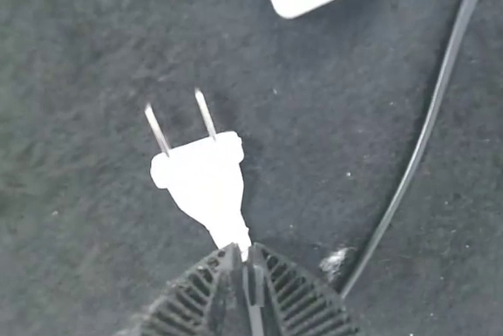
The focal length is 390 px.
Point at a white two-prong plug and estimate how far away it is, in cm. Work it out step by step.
Location: (200, 174)
Endpoints: (154, 180), (241, 173)
Size in the image = √((241 - 154)² + (180 - 173)²) = 87 px
Actual size ≈ 2.4 cm
Depth = focal length × actual size / size in the image = 390 × 2.4 / 87 = 10.8 cm
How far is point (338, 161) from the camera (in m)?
0.118
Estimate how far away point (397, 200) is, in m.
0.125
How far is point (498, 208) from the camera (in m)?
0.133
